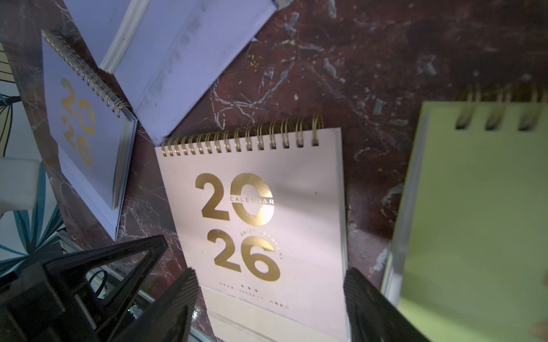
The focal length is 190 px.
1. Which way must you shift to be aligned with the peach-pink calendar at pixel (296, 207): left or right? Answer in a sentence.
For the peach-pink calendar, it's right.
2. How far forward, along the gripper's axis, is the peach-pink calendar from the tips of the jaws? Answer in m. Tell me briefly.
0.034 m forward.
